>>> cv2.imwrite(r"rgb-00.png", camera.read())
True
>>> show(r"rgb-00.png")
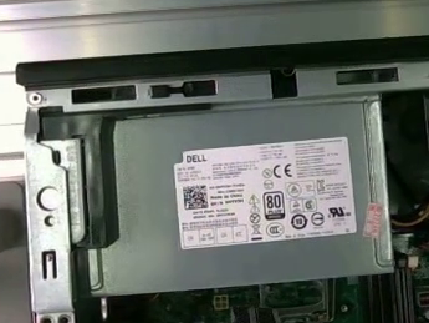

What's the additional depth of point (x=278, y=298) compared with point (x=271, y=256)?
13.8 centimetres

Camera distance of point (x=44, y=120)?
20.5 centimetres

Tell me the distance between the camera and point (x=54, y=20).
37.4 centimetres

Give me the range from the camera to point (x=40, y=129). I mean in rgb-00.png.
20.4 centimetres

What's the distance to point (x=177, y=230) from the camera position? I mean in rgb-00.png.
21.7 centimetres

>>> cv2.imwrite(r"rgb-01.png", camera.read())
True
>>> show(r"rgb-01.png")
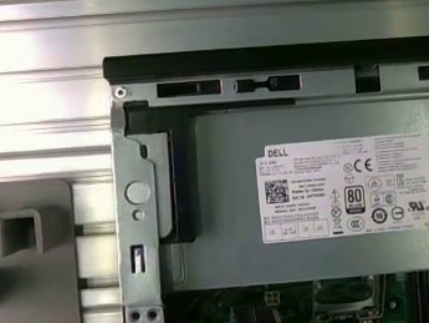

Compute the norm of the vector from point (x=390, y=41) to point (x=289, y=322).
22.6 centimetres

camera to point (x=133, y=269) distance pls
20.2 centimetres

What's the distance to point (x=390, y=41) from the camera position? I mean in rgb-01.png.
20.7 centimetres

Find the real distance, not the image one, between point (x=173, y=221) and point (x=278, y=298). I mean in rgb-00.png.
16.9 centimetres

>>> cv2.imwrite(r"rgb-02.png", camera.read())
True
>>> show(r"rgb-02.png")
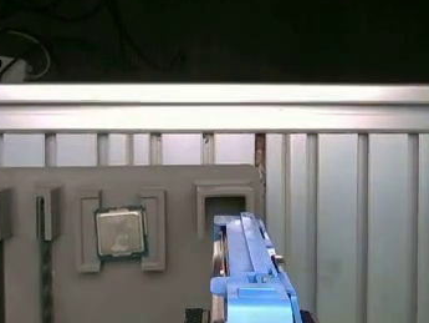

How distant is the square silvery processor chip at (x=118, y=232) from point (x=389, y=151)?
21.5 centimetres

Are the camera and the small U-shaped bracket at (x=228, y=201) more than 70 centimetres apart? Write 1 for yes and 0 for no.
0

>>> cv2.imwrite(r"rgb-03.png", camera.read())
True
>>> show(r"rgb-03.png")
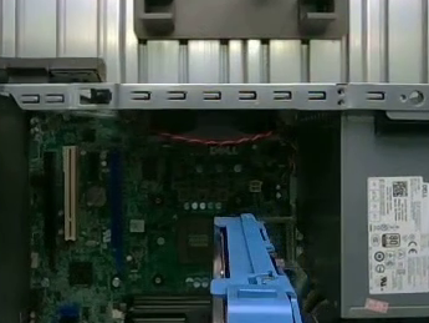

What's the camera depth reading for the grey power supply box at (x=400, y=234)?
32.8 centimetres

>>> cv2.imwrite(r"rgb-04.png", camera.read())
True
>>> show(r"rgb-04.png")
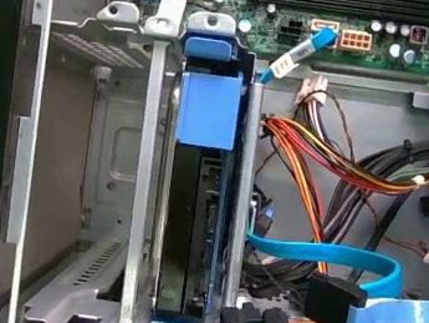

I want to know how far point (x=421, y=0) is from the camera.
30.7 centimetres

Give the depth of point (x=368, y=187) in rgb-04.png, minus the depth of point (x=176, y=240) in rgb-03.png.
-19.7 centimetres

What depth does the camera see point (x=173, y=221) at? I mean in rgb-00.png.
21.7 centimetres

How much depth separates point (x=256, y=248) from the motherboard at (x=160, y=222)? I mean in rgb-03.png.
26.5 centimetres

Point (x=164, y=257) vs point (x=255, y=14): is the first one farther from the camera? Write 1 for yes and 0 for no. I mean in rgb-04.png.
0

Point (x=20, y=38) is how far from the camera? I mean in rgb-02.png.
119.1 centimetres

